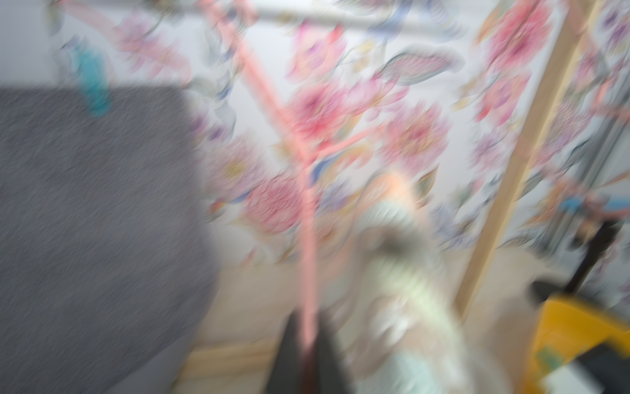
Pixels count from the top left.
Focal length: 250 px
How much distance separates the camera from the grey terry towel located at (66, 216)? 0.247 m
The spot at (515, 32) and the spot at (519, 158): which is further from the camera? the spot at (515, 32)
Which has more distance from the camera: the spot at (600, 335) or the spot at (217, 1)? the spot at (600, 335)
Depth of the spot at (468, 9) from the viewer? 0.439 m
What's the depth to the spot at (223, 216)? 0.529 m
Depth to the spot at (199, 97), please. 0.419 m
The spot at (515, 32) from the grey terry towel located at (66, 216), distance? 0.719 m
